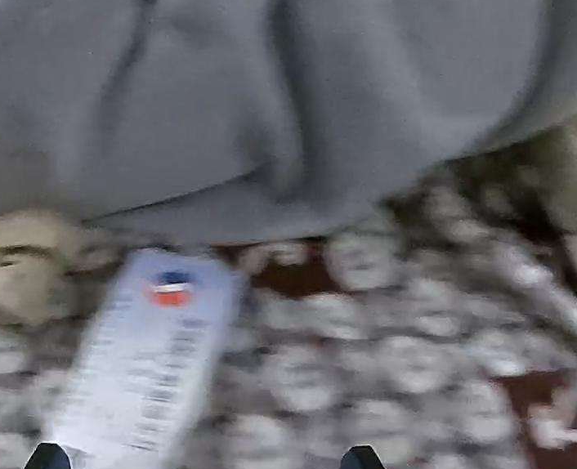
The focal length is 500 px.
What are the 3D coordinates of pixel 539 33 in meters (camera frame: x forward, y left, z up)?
(0.221, -0.130, 0.107)

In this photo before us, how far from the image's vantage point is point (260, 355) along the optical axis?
0.197 metres

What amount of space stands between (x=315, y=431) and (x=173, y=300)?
0.242 ft

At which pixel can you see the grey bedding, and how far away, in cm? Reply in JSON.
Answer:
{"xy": [169, 22], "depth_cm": 18.3}

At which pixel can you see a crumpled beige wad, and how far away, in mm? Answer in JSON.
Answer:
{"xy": [18, 276], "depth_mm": 176}

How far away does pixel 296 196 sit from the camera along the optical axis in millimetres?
235

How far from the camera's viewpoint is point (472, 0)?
19.8 cm

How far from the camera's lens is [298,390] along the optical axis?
0.190 meters

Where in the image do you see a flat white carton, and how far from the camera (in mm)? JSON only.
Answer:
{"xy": [142, 413], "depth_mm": 152}

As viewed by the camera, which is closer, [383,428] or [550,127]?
[383,428]

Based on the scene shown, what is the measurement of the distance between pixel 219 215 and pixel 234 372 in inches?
3.04

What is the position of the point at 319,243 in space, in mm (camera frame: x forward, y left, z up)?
(234, -15, -4)

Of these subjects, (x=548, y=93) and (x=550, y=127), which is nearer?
(x=548, y=93)

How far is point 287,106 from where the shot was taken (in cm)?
21.3

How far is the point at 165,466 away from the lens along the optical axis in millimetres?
142

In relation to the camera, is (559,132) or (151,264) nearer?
(151,264)

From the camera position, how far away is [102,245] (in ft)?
0.744

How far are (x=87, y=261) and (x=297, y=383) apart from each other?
0.371 feet

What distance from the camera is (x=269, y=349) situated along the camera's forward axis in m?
0.199

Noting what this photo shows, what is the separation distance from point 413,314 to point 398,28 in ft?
0.405
